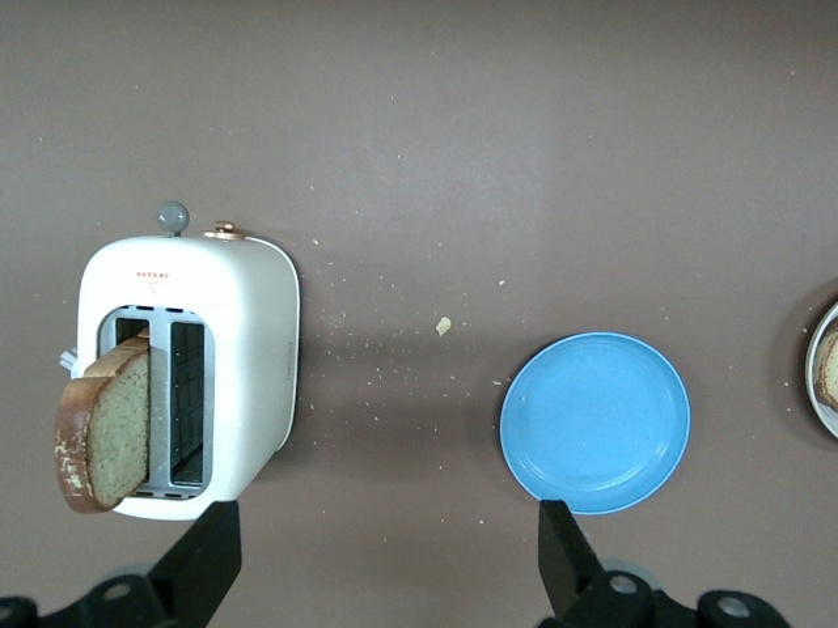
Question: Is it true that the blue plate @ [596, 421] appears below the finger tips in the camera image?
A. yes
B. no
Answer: B

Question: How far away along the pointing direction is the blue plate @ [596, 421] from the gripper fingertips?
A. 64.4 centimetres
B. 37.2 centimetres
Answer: B

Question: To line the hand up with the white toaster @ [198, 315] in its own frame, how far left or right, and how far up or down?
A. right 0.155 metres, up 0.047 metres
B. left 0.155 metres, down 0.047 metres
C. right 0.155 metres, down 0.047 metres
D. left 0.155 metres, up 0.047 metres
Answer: D

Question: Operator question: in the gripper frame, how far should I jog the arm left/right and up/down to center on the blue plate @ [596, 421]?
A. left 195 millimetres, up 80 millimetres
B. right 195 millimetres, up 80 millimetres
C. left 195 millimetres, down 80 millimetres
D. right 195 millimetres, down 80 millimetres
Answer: D

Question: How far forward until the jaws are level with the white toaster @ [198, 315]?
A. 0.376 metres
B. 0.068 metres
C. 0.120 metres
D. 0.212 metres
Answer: D

